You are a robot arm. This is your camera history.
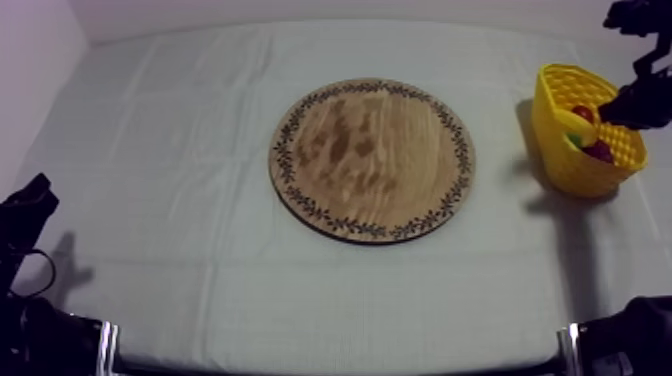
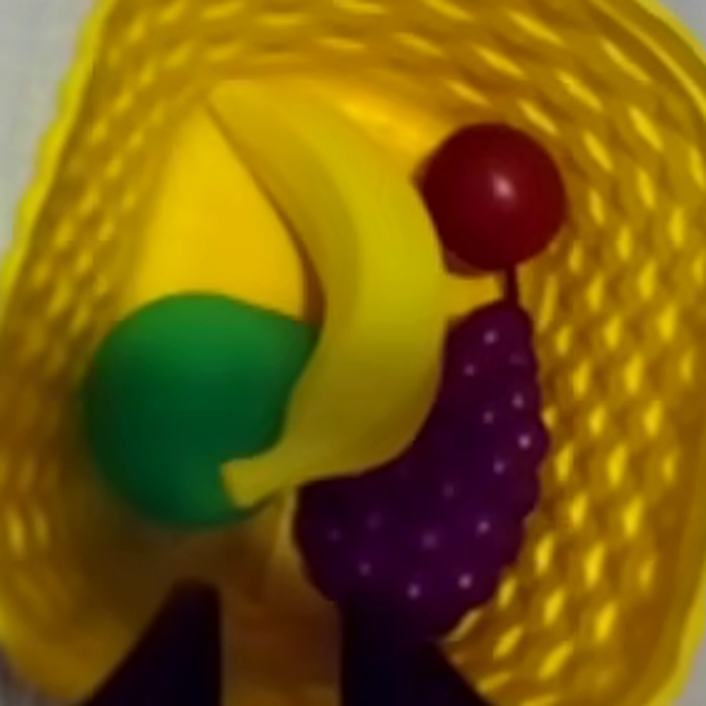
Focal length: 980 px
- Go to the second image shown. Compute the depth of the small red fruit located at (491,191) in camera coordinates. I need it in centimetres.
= 28.3
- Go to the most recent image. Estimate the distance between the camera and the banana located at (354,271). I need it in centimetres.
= 25.5
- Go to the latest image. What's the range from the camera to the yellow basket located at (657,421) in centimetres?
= 25.8
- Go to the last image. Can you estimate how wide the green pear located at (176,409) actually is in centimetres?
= 5.2
